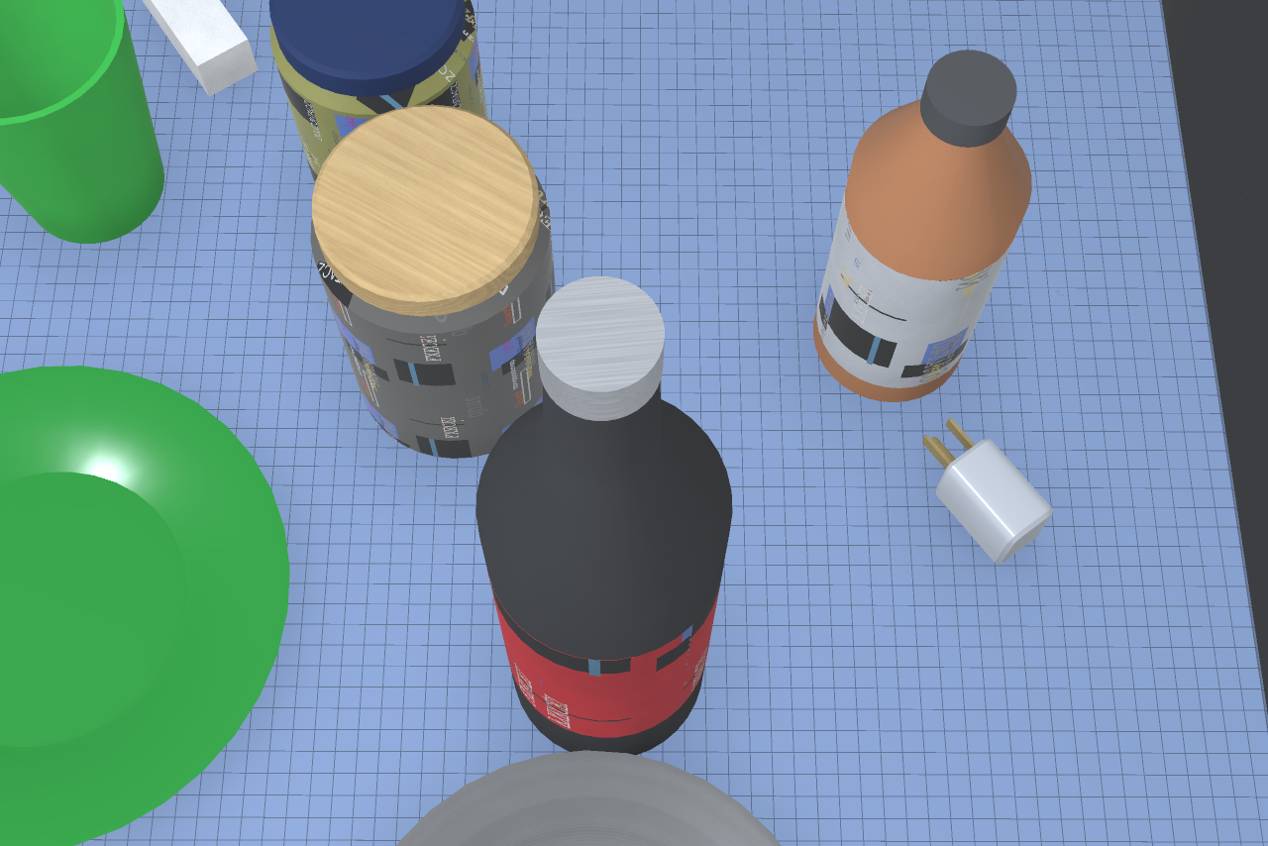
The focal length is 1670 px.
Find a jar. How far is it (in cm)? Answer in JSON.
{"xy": [436, 273], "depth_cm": 57.1}
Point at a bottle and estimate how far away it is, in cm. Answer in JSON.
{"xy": [923, 232], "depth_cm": 58.7}
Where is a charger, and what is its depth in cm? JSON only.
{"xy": [989, 495], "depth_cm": 65.9}
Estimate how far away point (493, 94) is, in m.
0.770
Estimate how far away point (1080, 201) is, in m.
0.750
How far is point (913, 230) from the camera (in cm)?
58.8
